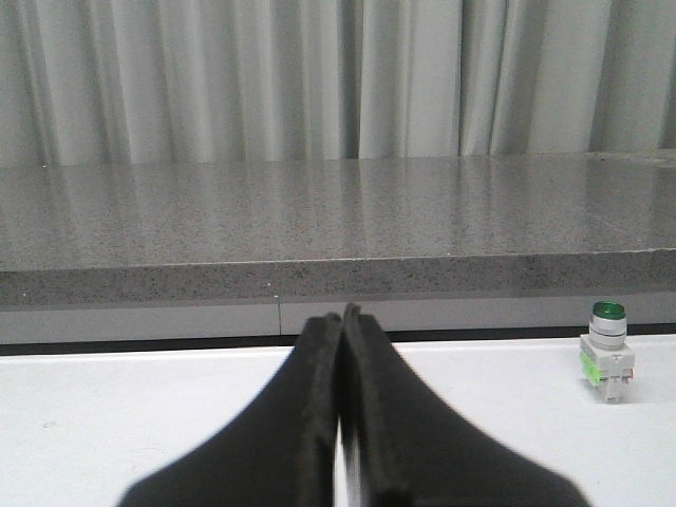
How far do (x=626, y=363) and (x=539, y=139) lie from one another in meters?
0.849

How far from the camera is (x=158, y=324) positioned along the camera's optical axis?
0.556 m

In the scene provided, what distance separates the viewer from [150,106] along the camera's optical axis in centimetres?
113.5

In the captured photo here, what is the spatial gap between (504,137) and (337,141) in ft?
1.197

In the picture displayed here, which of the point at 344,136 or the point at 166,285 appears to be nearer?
the point at 166,285

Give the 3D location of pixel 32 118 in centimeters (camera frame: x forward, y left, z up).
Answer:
(116.0, 68.1, 24.7)

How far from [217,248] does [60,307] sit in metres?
0.168

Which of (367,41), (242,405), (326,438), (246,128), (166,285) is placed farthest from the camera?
(246,128)

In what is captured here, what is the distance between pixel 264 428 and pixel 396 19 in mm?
1117

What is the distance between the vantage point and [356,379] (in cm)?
9.5

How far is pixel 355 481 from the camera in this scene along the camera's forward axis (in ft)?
0.278

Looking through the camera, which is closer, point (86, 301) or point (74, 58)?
point (86, 301)

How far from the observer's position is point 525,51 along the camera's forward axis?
3.586ft

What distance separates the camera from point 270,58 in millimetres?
1078

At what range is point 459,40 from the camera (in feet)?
3.485

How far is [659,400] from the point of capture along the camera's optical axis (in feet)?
1.451

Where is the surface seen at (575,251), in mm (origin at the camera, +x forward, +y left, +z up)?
(521, -236, -22)

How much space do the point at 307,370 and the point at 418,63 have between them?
1070mm

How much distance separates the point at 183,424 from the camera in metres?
0.436

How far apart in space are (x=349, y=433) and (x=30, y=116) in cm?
129.3

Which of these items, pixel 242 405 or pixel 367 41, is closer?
pixel 242 405

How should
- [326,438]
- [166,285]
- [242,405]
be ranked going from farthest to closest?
[166,285] > [242,405] > [326,438]

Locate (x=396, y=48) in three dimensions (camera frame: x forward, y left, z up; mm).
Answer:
(1101, -122, 385)
